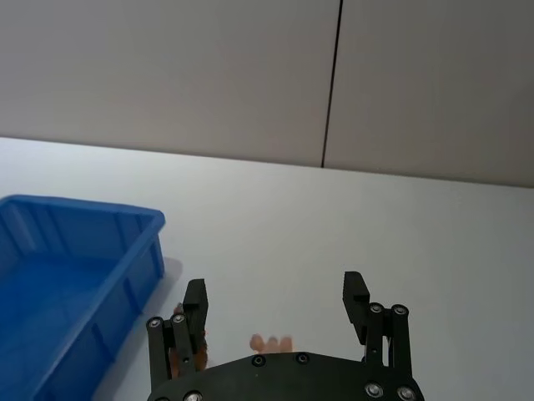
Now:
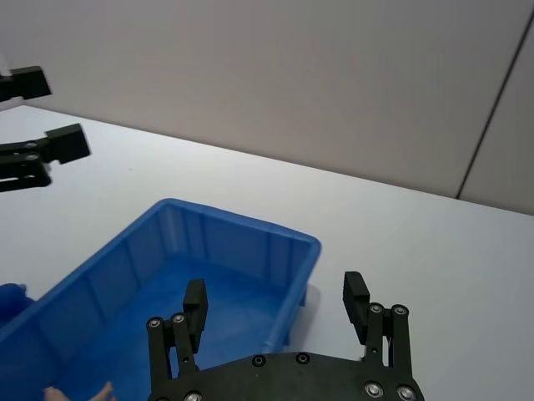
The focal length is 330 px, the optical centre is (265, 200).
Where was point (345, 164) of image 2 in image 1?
[221, 148]
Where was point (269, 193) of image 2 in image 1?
[144, 183]
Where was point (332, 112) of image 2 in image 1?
[197, 99]
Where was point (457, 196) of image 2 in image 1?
[322, 165]
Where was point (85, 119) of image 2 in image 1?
out of view
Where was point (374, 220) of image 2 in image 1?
[243, 195]
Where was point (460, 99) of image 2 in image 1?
[303, 76]
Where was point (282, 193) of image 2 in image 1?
[157, 182]
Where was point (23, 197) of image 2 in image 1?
out of view
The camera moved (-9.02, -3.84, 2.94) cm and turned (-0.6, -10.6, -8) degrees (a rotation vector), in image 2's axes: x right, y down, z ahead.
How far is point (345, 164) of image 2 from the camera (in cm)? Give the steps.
Match in image 1: (221, 148)
Lens distortion: small
Without the rotation = (221, 148) rotated by (0.6, 10.6, 8) degrees = (290, 143)
Parallax in x = 290 - 345 = -55 px
Pixels from centre = 290 - 265 = 25 px
Depth = (focal length * move right - pixels from centre * move ahead) / parallax = (330 * (-9.02) - 25 * 2.94) / (-55) = (-2976.6 - 73.5) / (-55) = -3050.1 / (-55) = 55.5 cm
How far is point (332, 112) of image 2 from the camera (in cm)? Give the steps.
Match in image 1: (197, 99)
Lens distortion: small
Without the rotation = (197, 99) rotated by (0.6, 10.6, 8) degrees = (273, 93)
Parallax in x = 273 - 332 = -59 px
Pixels from centre = 273 - 265 = 8 px
Depth = (focal length * move right - pixels from centre * move ahead) / parallax = (330 * (-9.02) - 8 * 2.94) / (-59) = (-2976.6 - 23.52) / (-59) = -3000.12 / (-59) = 50.8 cm
